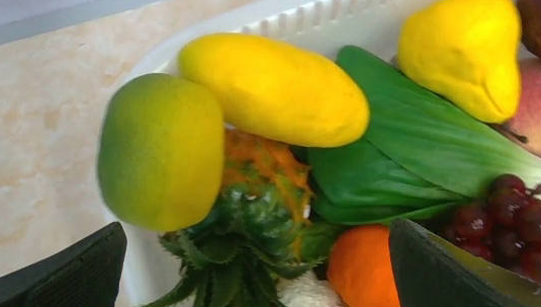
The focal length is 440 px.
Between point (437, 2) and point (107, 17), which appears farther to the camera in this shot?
point (107, 17)

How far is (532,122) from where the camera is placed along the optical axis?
0.290 m

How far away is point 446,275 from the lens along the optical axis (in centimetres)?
10.2

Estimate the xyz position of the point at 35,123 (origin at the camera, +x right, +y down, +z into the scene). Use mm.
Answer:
(-214, -27, 392)

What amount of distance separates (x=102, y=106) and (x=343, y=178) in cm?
23.8

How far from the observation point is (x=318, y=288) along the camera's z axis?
283mm

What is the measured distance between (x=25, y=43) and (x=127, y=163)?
1.026 ft

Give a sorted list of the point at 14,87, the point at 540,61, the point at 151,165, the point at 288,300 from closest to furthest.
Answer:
1. the point at 151,165
2. the point at 288,300
3. the point at 540,61
4. the point at 14,87

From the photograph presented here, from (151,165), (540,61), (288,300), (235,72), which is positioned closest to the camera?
(151,165)

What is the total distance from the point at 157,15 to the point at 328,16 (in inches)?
8.55

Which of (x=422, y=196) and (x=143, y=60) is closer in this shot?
(x=143, y=60)

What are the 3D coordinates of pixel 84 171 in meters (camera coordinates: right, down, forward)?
(-0.164, 0.016, 0.380)

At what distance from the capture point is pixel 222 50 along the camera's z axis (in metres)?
0.229

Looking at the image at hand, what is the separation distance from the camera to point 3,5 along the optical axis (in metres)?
0.407

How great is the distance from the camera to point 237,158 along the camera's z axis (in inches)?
10.21

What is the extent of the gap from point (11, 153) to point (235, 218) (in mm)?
260

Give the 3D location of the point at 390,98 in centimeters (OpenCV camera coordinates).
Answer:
(7.9, -3.6, 29.2)

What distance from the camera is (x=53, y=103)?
0.398m

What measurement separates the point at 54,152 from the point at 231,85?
0.238 m

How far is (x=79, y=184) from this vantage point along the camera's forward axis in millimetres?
376

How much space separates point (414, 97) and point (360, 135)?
4.9cm

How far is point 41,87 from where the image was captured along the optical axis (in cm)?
40.2

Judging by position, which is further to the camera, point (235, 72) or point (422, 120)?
point (422, 120)
